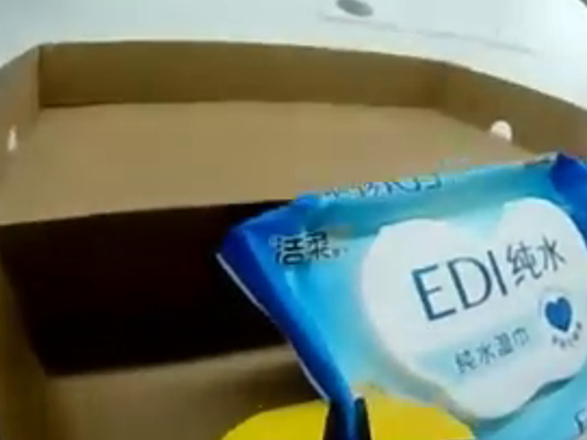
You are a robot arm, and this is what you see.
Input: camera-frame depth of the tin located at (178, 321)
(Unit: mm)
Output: Tin not visible.
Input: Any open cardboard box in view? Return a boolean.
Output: True
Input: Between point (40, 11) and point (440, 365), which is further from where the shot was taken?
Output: Point (40, 11).
